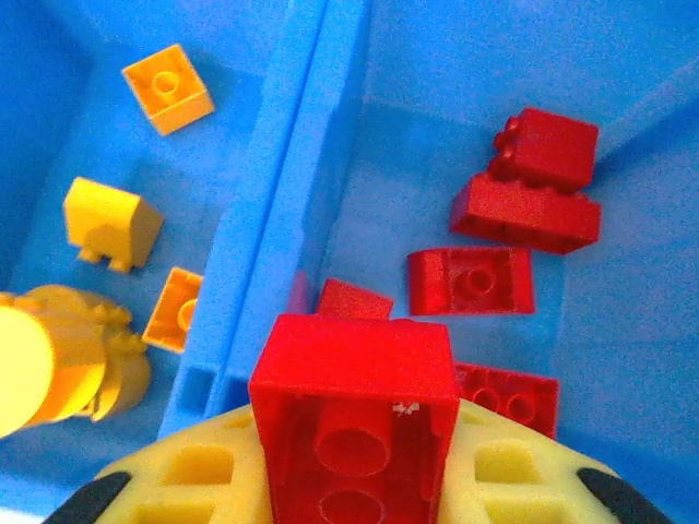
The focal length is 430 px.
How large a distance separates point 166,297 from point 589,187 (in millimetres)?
212

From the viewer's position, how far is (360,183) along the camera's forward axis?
233 mm

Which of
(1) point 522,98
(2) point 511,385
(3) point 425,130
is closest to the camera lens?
(2) point 511,385

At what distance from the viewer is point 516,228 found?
206mm

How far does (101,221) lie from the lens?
19.5cm

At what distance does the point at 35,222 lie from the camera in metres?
0.21

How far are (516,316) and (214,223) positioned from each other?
0.537 feet

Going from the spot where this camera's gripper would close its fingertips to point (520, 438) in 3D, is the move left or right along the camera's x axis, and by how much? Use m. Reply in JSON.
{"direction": "right", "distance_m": 0.028}

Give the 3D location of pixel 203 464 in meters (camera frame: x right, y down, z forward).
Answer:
(-0.023, 0.033, 0.070)

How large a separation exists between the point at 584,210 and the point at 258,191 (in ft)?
0.54

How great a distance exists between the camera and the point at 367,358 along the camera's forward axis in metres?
0.07

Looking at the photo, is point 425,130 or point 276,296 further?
point 425,130

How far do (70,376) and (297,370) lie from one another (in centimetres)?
11.1

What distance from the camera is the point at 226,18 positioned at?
20.6 cm

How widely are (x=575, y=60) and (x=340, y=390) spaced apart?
0.20 m

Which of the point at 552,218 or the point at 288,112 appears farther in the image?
the point at 552,218

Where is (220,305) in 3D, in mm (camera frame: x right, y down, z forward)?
(-32, 11, 109)

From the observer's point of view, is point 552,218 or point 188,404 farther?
point 552,218

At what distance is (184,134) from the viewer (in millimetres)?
233

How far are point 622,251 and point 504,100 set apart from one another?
94 millimetres

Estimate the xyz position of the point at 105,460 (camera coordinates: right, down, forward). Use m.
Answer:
(-0.113, 0.093, 0.201)

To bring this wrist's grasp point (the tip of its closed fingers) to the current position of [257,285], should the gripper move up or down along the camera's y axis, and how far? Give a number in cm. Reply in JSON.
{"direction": "up", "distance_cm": 2.9}

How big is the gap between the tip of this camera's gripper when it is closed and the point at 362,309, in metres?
0.11

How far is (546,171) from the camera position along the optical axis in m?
0.20

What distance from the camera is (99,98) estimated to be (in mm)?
232

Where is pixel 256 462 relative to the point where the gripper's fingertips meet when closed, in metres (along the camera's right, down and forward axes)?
(-0.015, -0.004, -0.026)

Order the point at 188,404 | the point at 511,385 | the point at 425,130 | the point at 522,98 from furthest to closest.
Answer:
the point at 425,130, the point at 522,98, the point at 511,385, the point at 188,404
